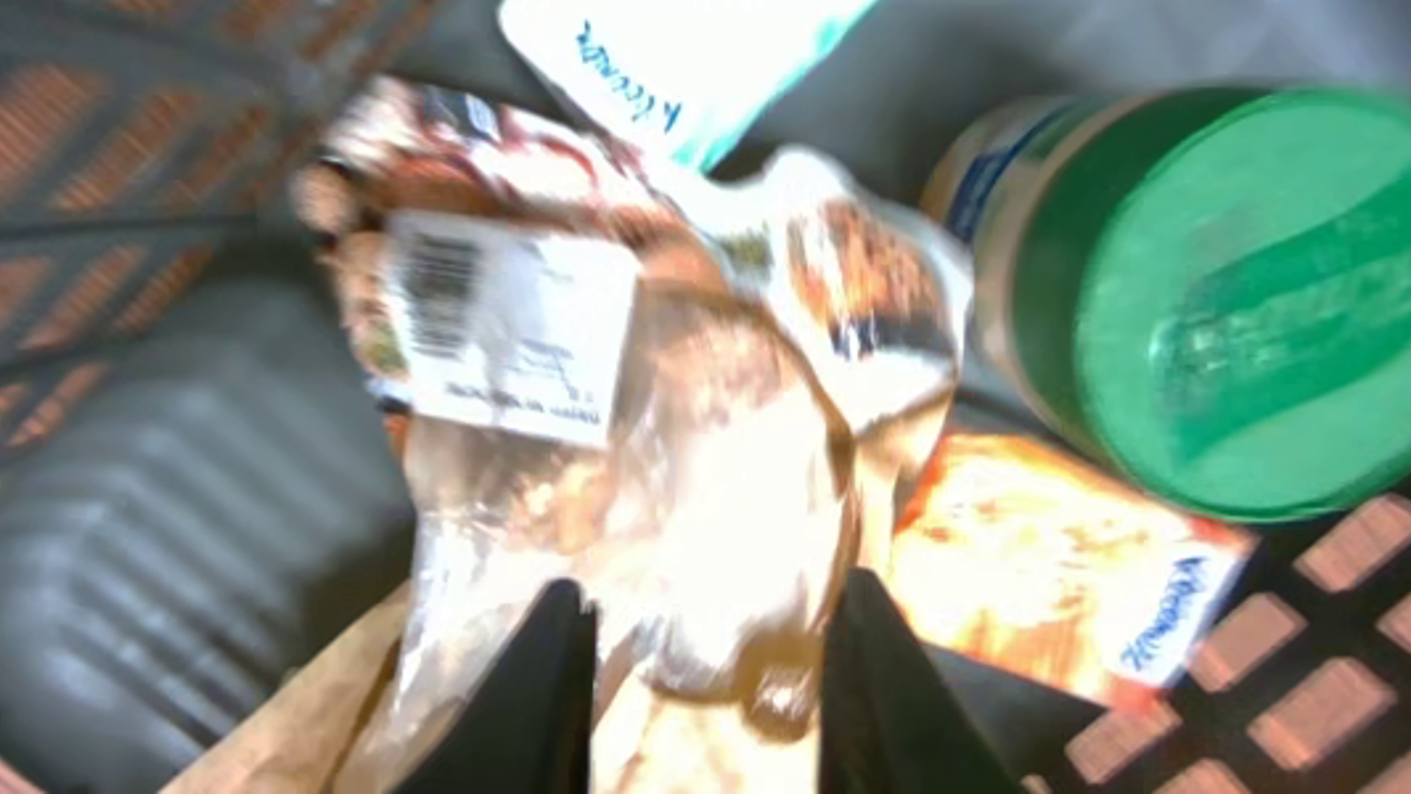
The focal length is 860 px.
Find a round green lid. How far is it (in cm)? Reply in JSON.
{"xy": [1298, 303], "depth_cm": 12.8}
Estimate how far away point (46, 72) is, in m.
0.097
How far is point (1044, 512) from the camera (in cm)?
19.2
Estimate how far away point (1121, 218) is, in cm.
12.6
